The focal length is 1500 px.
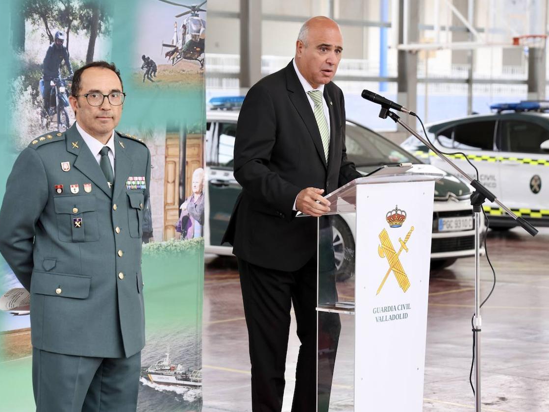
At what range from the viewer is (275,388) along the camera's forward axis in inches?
236

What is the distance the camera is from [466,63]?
114 ft

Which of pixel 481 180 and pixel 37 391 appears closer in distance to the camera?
pixel 37 391

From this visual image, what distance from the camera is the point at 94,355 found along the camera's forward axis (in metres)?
4.39

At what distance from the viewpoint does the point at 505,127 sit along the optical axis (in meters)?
18.5

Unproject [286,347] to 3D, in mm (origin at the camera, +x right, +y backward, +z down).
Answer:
(47, -6084, 572)

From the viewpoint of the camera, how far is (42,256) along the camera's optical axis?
4.37 m

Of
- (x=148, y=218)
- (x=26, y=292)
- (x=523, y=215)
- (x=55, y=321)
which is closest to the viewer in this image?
(x=55, y=321)

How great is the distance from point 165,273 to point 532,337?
4.35 metres

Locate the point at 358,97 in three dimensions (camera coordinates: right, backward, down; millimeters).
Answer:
(1769, -31647, -2274)

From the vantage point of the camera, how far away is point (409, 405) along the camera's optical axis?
17.8 ft

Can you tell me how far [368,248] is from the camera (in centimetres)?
507

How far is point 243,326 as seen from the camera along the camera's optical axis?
36.1ft

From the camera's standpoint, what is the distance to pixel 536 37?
27.8 meters

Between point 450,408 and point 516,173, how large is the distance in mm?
10799

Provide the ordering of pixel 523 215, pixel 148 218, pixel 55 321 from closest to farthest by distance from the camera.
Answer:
pixel 55 321 < pixel 148 218 < pixel 523 215

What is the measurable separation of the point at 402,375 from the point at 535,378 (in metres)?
3.40

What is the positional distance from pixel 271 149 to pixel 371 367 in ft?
3.31

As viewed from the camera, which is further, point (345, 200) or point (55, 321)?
point (345, 200)

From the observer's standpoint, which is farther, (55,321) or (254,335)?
(254,335)

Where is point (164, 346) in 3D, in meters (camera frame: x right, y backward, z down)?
(-0.48, -6.65, 0.62)

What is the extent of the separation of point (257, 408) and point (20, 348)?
0.96 meters

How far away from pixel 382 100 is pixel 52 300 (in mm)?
1850
